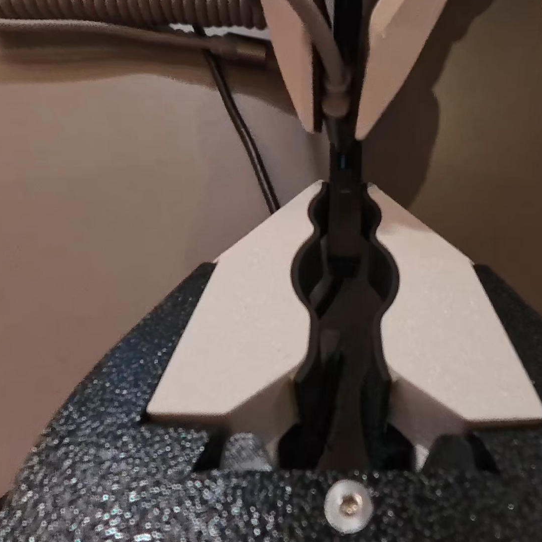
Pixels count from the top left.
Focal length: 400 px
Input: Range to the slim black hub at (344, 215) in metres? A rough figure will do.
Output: I'd say 0.12 m.
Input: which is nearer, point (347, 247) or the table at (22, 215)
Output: point (347, 247)
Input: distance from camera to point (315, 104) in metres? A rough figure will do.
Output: Around 0.10 m.
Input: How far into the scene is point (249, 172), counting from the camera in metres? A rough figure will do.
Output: Point (249, 172) sits about 0.16 m away.
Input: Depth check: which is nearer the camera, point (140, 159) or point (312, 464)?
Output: Point (312, 464) is nearer.
